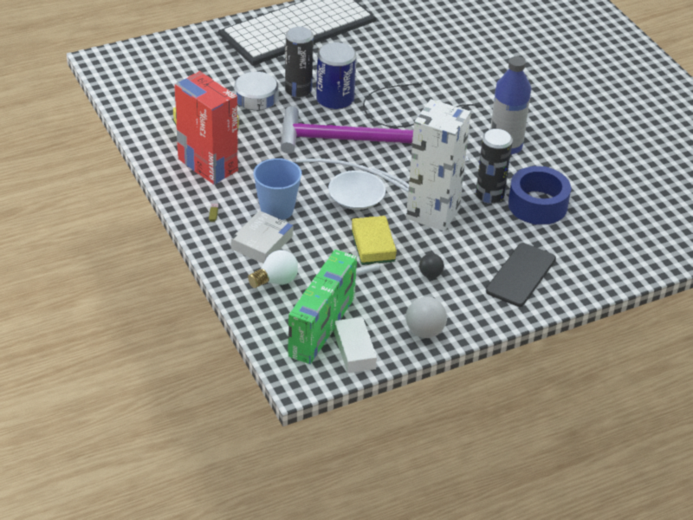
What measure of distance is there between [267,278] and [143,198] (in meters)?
1.291

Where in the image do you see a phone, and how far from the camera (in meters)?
(521,275), 2.594 meters

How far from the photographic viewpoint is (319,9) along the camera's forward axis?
10.340 feet

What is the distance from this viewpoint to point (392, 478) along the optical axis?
313.5 cm

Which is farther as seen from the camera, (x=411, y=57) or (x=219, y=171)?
(x=411, y=57)

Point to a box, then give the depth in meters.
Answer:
(206,127), 2.676 meters

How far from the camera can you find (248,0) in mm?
4421

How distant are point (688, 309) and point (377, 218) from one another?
3.815 feet

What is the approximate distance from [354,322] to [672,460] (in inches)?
41.04

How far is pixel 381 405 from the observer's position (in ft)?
10.771

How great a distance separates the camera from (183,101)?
2.692 meters

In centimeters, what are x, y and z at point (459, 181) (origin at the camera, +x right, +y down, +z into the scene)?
(19.7, -13.7, 266.5)

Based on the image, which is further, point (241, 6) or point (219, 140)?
point (241, 6)

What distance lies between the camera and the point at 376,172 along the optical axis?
2.787m

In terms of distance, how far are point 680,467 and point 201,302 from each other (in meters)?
1.125

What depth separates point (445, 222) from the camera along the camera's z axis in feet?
8.748

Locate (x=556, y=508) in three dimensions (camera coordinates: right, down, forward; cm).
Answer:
(42.5, 50.3, 309.4)

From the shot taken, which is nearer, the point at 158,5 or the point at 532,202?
the point at 532,202

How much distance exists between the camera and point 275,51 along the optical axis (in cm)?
304.1
